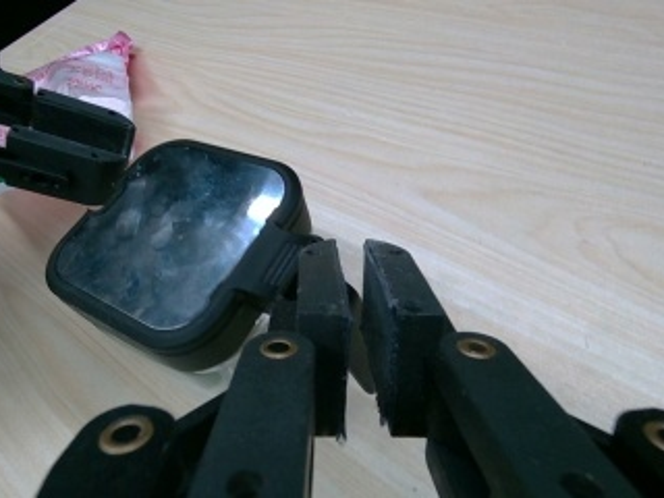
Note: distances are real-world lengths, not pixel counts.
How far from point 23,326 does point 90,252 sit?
0.144 metres

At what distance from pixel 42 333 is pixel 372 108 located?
0.784ft

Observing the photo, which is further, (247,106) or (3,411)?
(247,106)

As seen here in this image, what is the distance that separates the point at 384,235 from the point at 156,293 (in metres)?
0.136

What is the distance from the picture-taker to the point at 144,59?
396mm

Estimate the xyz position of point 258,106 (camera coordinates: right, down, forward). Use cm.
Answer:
(-5.3, -10.3, 32.3)

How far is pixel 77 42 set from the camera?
44.2 centimetres

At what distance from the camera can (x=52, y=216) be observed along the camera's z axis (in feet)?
0.963

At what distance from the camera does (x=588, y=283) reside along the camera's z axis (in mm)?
203

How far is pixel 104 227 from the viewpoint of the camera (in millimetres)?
149

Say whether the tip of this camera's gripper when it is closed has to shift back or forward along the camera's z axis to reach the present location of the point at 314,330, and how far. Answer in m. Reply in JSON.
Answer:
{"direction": "back", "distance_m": 0.039}

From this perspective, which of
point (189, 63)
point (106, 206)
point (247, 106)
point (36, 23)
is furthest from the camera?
point (36, 23)

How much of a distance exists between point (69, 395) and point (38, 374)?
0.084ft

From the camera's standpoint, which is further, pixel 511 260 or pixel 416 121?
pixel 416 121

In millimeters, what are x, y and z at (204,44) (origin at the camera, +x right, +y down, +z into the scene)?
(-112, -180, 390)

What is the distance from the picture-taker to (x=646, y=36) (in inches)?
11.54

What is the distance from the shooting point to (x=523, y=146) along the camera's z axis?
0.257m

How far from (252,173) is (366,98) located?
0.593ft

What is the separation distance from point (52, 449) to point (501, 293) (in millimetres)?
216

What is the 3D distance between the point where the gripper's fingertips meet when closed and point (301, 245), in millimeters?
19

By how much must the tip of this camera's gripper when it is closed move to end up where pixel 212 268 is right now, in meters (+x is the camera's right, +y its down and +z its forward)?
(-0.038, -0.001, 0.018)

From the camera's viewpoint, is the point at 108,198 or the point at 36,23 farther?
the point at 36,23

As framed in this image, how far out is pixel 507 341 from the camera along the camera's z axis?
194mm

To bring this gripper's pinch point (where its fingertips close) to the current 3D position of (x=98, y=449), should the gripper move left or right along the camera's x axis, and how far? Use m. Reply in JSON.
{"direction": "left", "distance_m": 0.031}

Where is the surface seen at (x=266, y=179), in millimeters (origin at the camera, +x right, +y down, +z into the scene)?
(-22, -23, 148)

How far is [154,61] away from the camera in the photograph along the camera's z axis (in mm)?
391

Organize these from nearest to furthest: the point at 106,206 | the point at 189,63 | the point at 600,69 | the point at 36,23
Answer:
the point at 106,206 < the point at 600,69 < the point at 189,63 < the point at 36,23
